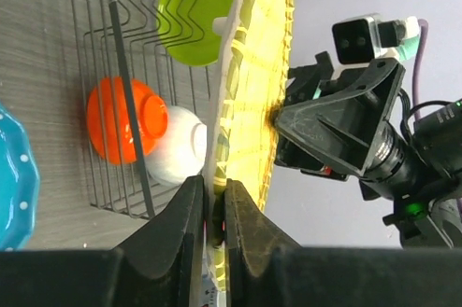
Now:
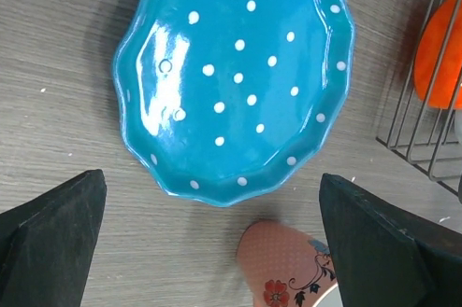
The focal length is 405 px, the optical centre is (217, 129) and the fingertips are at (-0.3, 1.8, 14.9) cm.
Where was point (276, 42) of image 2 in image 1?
out of view
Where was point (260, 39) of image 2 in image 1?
out of view
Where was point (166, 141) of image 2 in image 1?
out of view
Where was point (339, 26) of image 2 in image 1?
[8, 128]
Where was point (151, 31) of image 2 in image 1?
out of view
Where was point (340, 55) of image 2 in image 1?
[20, 150]
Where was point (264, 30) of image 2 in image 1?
out of view
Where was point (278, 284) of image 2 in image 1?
out of view
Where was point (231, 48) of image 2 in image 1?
out of view
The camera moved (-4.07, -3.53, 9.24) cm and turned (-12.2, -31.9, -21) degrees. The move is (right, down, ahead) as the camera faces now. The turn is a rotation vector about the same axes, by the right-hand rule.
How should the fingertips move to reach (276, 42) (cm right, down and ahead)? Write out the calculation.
Same point in image 1: out of view, so can't triangulate
Estimated depth ≈ 30.0 cm
Right of the camera = (x - centre x) · depth / focal length = (276 - 217) · 30.0 / 405 = 4.4 cm
Down from the camera = (y - centre y) · depth / focal length = (42 - 129) · 30.0 / 405 = -6.4 cm
From the fingertips = (right, down, depth) - fingertips = (4.4, -6.4, 30.0) - (-0.3, 1.8, 14.9) = (4.7, -8.2, 15.1) cm
Between the fingers? no
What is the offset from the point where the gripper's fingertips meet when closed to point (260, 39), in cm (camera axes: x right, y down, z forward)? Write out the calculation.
Same point in image 1: out of view, so can't triangulate
Estimated depth ≈ 29.2 cm
Right of the camera = (x - centre x) · depth / focal length = (260 - 217) · 29.2 / 405 = 3.1 cm
Down from the camera = (y - centre y) · depth / focal length = (39 - 129) · 29.2 / 405 = -6.5 cm
From the fingertips = (right, down, depth) - fingertips = (3.1, -6.5, 29.2) - (-0.3, 1.8, 14.9) = (3.4, -8.3, 14.3) cm
Between the fingers? no
